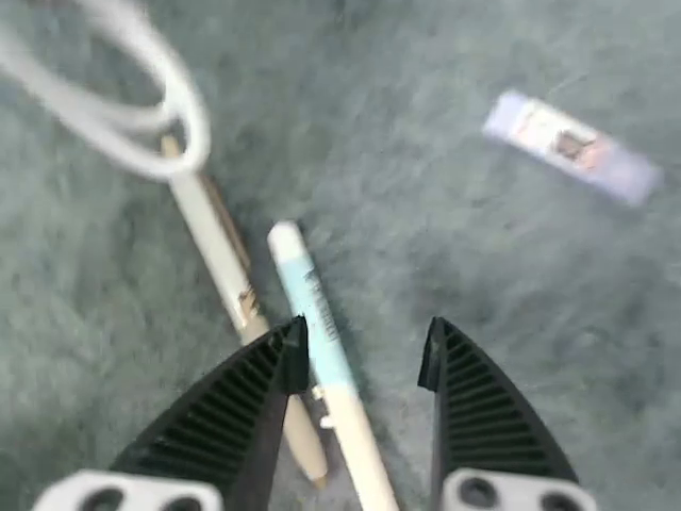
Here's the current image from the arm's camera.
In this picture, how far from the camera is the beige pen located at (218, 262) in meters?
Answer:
about 0.181 m
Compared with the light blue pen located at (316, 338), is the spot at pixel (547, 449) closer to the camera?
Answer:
yes
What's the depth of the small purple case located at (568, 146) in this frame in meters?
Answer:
about 0.185 m
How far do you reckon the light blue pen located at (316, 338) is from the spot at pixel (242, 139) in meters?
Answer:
about 0.084 m
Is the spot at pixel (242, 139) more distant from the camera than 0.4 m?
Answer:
no
